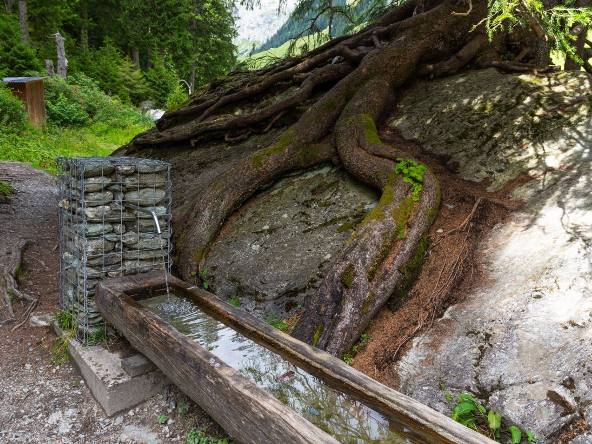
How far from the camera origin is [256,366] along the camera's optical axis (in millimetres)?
2703

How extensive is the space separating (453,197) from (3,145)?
37.0 feet

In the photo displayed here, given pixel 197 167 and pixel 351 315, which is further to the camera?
pixel 197 167

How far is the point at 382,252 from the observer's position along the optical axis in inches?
135

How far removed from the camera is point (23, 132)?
10.9 m

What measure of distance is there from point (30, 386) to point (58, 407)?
406mm

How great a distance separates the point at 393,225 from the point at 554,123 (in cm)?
271

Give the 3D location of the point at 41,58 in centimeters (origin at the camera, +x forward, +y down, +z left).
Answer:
(1740, -779, 1212)

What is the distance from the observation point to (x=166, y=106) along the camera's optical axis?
21010 mm

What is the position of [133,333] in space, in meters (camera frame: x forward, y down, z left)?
(2.91, 0.88, 1.29)

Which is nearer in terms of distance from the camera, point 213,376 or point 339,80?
point 213,376

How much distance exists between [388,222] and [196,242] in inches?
92.6

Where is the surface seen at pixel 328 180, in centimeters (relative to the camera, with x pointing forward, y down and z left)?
(507, -56, -43)

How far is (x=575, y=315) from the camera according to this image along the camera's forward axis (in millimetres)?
2746

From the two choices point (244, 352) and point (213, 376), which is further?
point (244, 352)

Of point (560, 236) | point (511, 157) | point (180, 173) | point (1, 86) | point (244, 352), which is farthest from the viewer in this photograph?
point (1, 86)

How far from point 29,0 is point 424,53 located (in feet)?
64.0

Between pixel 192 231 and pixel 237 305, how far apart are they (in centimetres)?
122

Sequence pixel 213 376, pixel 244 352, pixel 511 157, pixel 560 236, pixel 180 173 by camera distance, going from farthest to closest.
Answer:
pixel 180 173 → pixel 511 157 → pixel 560 236 → pixel 244 352 → pixel 213 376

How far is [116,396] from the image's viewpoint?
2886 mm

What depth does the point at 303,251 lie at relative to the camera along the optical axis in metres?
4.24

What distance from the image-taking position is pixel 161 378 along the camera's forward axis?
313 cm

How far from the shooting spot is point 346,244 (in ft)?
11.8
